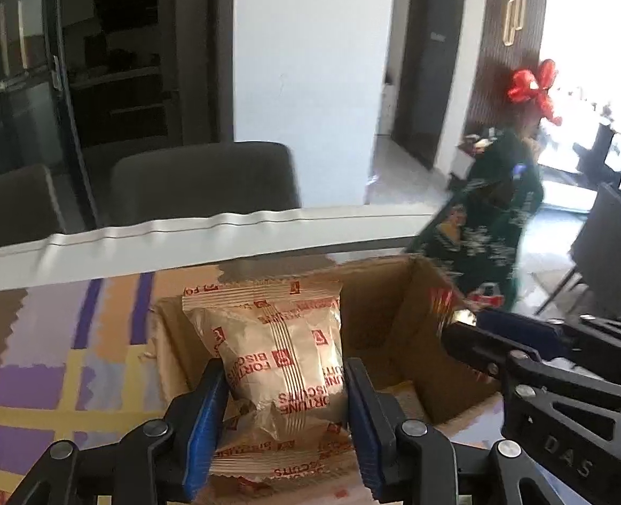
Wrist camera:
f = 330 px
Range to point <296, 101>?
Somewhere near 119.3cm.
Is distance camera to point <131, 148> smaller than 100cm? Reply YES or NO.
NO.
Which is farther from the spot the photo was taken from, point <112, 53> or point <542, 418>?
The farther one is point <112, 53>.
